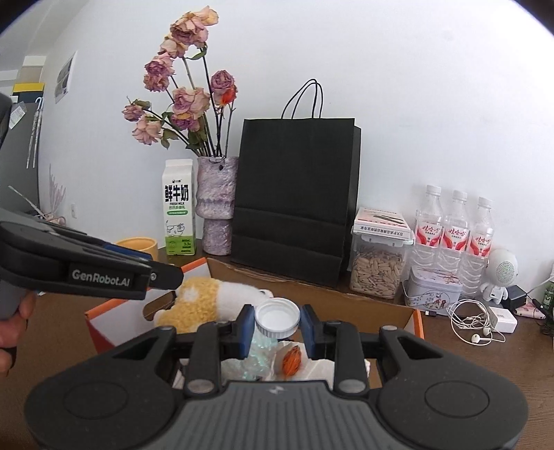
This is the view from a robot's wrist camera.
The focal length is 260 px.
Operator: The white plastic cap at pixel (277,317) — depth (metres)?
Robot: Approx. 0.139 m.
Operator: Find the distance between point (261,162) and the camera. Measure in metres.
Robot: Approx. 0.514 m.
Operator: Please give distance of the white plastic cap at pixel (277,317) from point (261,162). Measure in metres.
Robot: Approx. 0.436 m.
Operator: Tell me how far into the scene point (253,80) sits, measured from the camera. Measure in metres.
Robot: Approx. 0.573 m.
